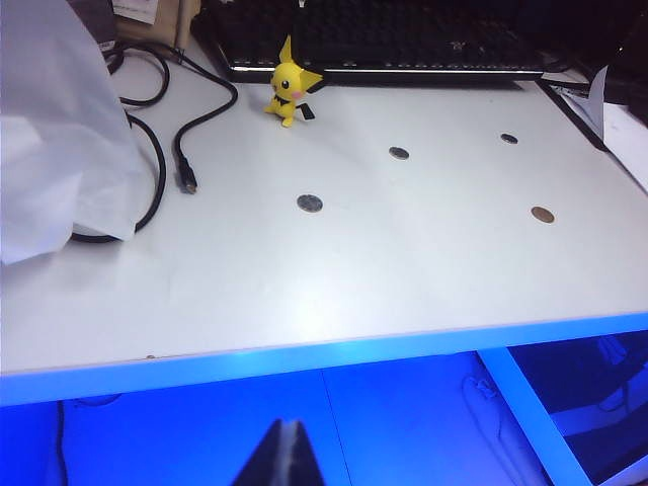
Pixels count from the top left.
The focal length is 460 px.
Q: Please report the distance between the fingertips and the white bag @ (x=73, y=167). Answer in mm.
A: 217 millimeters
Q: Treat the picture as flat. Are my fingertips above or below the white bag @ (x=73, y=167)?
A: below
